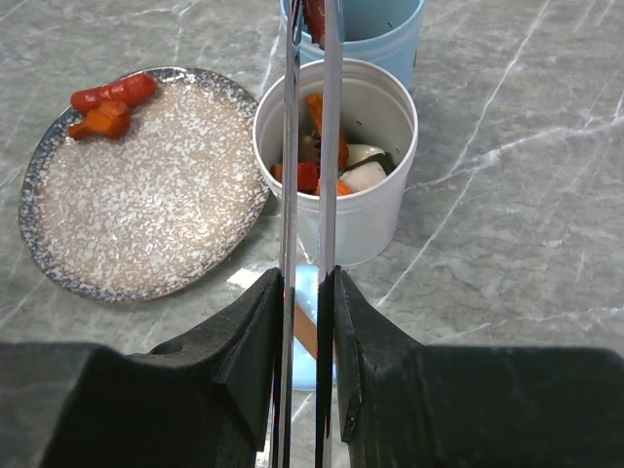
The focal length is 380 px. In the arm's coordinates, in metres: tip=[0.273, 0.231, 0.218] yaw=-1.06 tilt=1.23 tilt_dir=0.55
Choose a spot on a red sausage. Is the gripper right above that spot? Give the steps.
Red sausage: pixel (133, 90)
Where the gripper would land: (342, 332)
Offset right in the picture ≈ -0.225 m
Offset up in the picture ≈ 0.257 m
Picture right, in the arm's axes = (cos(yaw), sin(yaw)) = (cos(-1.06), sin(-1.06)) = (0.489, -0.872)
Picture up, in the arm's axes = (-sin(yaw), cos(yaw)) = (0.872, 0.489)
Move = offset right × picture right + offset up × picture up = -0.225 × (0.489, -0.872) + 0.257 × (0.872, 0.489) = (0.114, 0.322) m
New position = tip + move = (0.273, 0.231) + (0.114, 0.322) = (0.387, 0.553) m
Distance to move = √(0.114² + 0.322²) = 0.342 m
Lined up (within 0.02 m)? 0.342 ≥ 0.02, so no
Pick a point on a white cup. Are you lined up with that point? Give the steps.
White cup: pixel (377, 109)
Where the gripper would land: (342, 332)
Offset right in the picture ≈ 0.036 m
Offset up in the picture ≈ 0.146 m
Picture right, in the arm's axes = (cos(yaw), sin(yaw)) = (cos(-1.06), sin(-1.06)) = (0.489, -0.872)
Picture up, in the arm's axes = (-sin(yaw), cos(yaw)) = (0.872, 0.489)
Move = offset right × picture right + offset up × picture up = 0.036 × (0.489, -0.872) + 0.146 × (0.872, 0.489) = (0.145, 0.040) m
New position = tip + move = (0.273, 0.231) + (0.145, 0.040) = (0.418, 0.271) m
Distance to move = √(0.145² + 0.040²) = 0.150 m
Lined up (within 0.02 m)? 0.150 ≥ 0.02, so no
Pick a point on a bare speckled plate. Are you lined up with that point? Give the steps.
Bare speckled plate: pixel (127, 219)
Where the gripper would land: (342, 332)
Offset right in the picture ≈ -0.221 m
Offset up in the picture ≈ 0.113 m
Picture right, in the arm's axes = (cos(yaw), sin(yaw)) = (cos(-1.06), sin(-1.06)) = (0.489, -0.872)
Picture up, in the arm's axes = (-sin(yaw), cos(yaw)) = (0.872, 0.489)
Move = offset right × picture right + offset up × picture up = -0.221 × (0.489, -0.872) + 0.113 × (0.872, 0.489) = (-0.010, 0.248) m
New position = tip + move = (0.273, 0.231) + (-0.010, 0.248) = (0.263, 0.479) m
Distance to move = √((-0.010)² + 0.248²) = 0.248 m
Lined up (within 0.02 m)? 0.248 ≥ 0.02, so no
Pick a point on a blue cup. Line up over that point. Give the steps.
Blue cup: pixel (393, 51)
Where the gripper would land: (342, 332)
Offset right in the picture ≈ 0.049 m
Offset up in the picture ≈ 0.181 m
Picture right, in the arm's axes = (cos(yaw), sin(yaw)) = (cos(-1.06), sin(-1.06)) = (0.489, -0.872)
Picture up, in the arm's axes = (-sin(yaw), cos(yaw)) = (0.872, 0.489)
Move = offset right × picture right + offset up × picture up = 0.049 × (0.489, -0.872) + 0.181 × (0.872, 0.489) = (0.182, 0.046) m
New position = tip + move = (0.273, 0.231) + (0.182, 0.046) = (0.455, 0.277) m
Distance to move = √(0.182² + 0.046²) = 0.188 m
Lined up already (within 0.02 m)? 0.188 ≥ 0.02, so no
